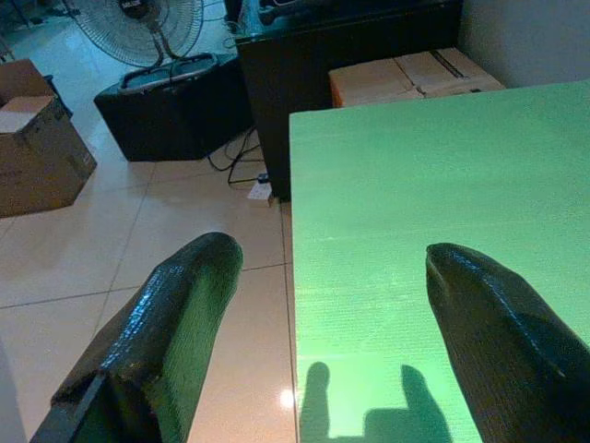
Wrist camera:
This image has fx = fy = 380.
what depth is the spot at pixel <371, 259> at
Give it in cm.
Somewhere near 32.6 cm.
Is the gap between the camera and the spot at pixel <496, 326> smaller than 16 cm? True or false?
True.
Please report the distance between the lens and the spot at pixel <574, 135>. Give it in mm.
About 429 mm.
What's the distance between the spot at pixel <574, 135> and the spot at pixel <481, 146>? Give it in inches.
About 4.3 in apart.
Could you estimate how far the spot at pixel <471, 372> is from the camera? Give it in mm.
That's 77 mm.
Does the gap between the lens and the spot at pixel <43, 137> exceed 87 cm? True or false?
True.
